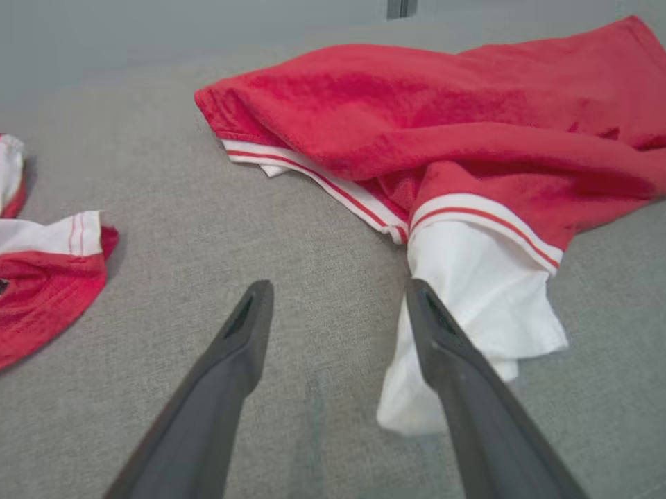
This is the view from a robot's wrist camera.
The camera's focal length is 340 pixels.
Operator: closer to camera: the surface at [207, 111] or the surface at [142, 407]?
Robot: It's the surface at [142, 407].
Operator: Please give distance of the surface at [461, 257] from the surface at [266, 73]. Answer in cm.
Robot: roughly 18.0 centimetres
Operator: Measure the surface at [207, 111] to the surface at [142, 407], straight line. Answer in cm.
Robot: It comes to 19.1 centimetres.
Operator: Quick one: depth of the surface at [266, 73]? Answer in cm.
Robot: The surface at [266, 73] sits about 23.2 centimetres away.
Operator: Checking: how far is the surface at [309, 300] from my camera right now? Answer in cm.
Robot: 18.6 centimetres.
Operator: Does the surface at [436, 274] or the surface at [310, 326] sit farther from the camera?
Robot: I think the surface at [310, 326].
